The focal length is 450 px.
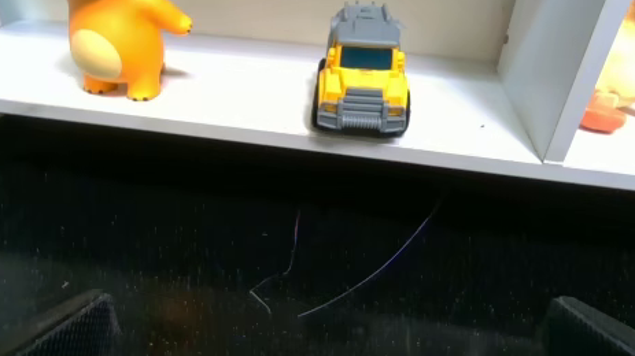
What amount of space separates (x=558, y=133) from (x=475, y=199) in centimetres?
14.0

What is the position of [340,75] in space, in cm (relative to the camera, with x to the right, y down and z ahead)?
(1.4, -6.3, 27.6)

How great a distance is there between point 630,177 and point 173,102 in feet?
1.033

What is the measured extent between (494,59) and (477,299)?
0.254 meters

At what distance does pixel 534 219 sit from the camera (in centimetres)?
39.3

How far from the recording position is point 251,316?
0.287 metres

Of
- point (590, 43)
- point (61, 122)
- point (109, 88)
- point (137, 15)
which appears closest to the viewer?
point (590, 43)

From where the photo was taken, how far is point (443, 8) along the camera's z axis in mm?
432

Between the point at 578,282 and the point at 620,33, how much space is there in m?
0.182

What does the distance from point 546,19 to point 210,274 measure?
30.2 centimetres

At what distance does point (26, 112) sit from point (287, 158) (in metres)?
0.229

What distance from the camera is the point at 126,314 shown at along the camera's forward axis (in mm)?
281

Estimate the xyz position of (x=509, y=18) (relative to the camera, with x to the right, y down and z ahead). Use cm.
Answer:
(18.1, -15.1, 42.9)

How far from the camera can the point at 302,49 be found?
17.65 inches

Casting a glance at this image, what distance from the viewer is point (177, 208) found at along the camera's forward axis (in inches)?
14.87

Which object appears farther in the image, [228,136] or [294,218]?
[294,218]

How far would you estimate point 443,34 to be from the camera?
44.6cm

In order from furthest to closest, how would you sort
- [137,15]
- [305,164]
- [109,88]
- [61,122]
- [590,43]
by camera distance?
[61,122]
[305,164]
[109,88]
[137,15]
[590,43]

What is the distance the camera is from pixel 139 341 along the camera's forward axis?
0.869 feet

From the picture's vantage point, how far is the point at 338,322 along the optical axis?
0.942 ft

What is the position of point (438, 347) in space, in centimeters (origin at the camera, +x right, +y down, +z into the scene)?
(7.5, 10.6, 27.7)

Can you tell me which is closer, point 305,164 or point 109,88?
point 109,88

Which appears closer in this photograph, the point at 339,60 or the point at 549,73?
the point at 339,60
